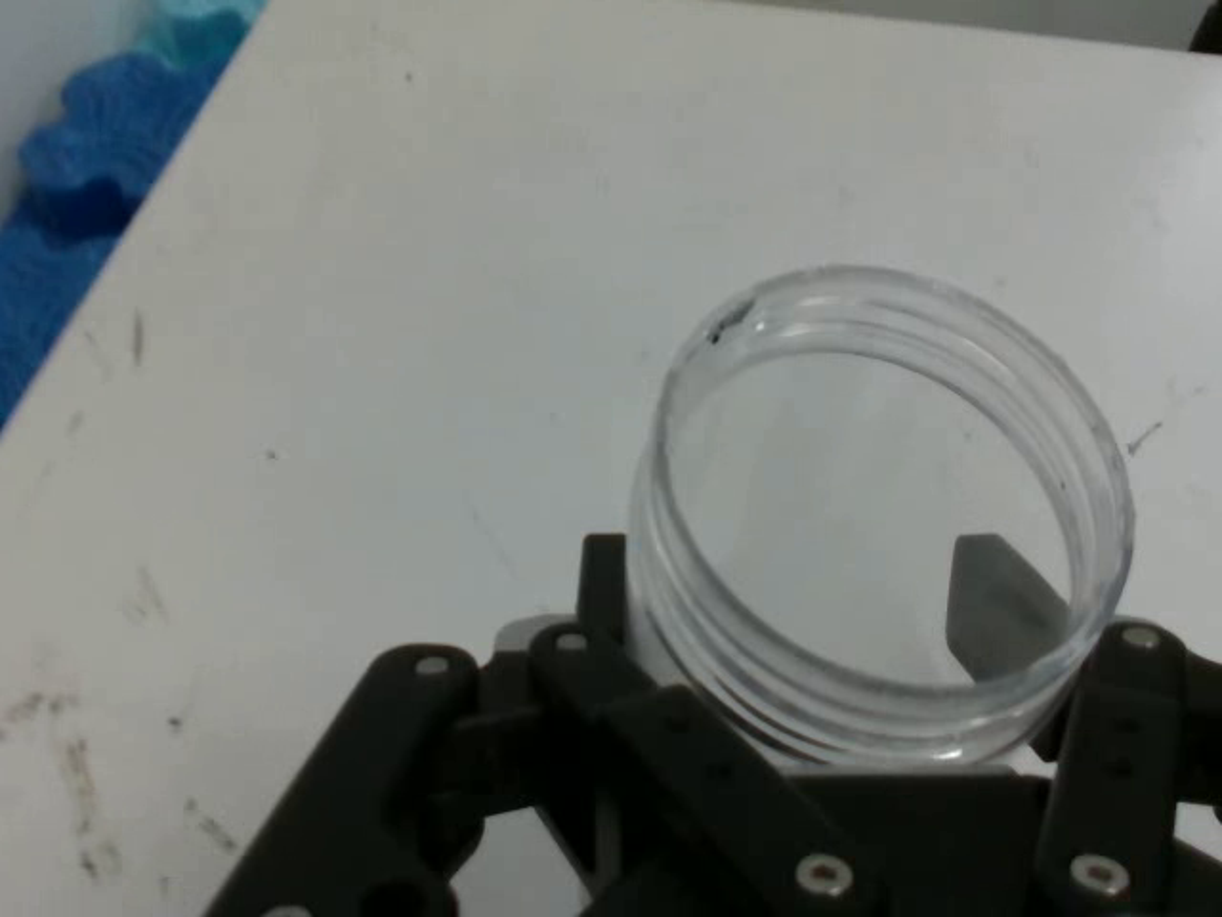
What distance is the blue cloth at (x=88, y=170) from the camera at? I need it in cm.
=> Its depth is about 64.7cm.
